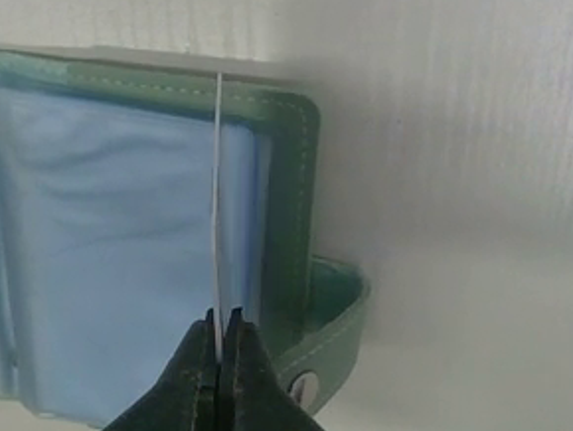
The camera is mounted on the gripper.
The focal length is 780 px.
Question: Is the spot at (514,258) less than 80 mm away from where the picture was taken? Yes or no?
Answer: no

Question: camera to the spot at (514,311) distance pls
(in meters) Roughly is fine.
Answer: 0.18 m

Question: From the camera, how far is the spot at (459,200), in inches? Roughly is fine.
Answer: 7 in

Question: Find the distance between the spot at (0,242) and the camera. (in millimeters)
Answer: 194 mm

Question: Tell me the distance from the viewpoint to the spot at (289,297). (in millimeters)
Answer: 183 mm

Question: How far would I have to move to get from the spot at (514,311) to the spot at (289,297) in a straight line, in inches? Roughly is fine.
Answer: 2 in

